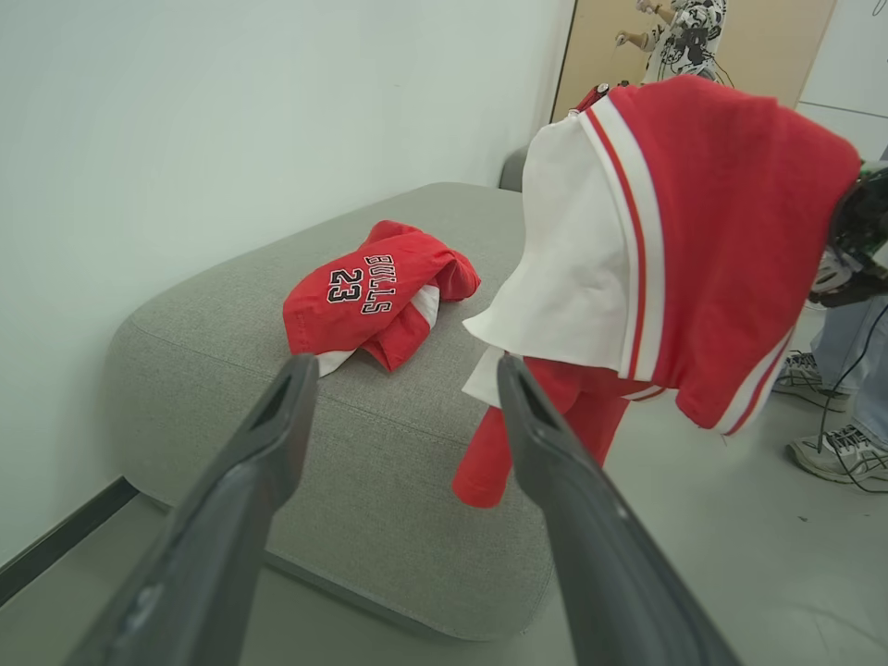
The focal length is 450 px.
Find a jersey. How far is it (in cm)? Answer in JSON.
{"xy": [364, 296], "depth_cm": 37.8}
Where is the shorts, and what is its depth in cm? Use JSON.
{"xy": [688, 240], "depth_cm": 20.1}
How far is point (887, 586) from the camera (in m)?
0.628
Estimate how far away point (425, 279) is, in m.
0.384
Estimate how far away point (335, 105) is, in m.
0.783
